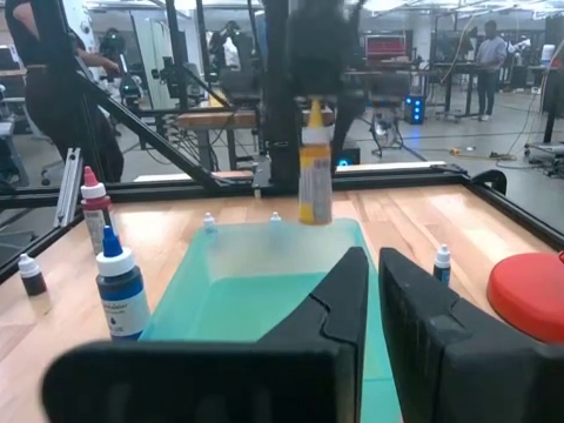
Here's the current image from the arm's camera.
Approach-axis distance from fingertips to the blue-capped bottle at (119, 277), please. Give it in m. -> about 0.147 metres
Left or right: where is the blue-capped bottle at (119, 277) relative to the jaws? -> left
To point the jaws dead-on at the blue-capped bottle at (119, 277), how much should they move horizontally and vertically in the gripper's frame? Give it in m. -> left by 0.170 metres / down by 0.087 metres
